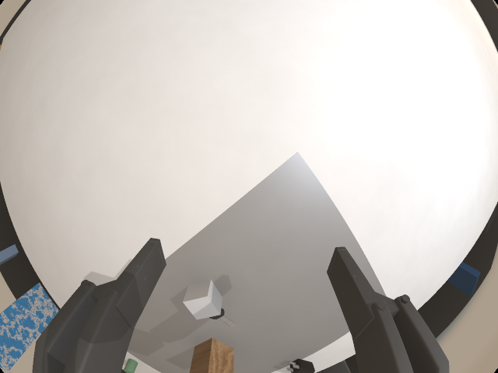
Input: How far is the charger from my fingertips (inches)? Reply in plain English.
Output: The gap from the gripper tips to the charger is around 11.0 inches.
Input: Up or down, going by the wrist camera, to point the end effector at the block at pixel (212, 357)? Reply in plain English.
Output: To aim directly at the block at pixel (212, 357), the end effector must shift, in its own camera frame, down.
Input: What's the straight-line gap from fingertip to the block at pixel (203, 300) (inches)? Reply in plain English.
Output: Measured from the fingertips, the block at pixel (203, 300) is 3.8 inches away.
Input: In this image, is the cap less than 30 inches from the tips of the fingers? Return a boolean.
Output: true
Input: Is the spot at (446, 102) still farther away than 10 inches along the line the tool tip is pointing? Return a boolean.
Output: false
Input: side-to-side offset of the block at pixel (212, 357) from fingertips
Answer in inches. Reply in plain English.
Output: To line the gripper up with the block at pixel (212, 357), it needs to move 1.8 inches left.
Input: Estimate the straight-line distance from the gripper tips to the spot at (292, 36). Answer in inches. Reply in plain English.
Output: The Euclidean distance from the gripper fingertips to the spot at (292, 36) is 8.2 inches.
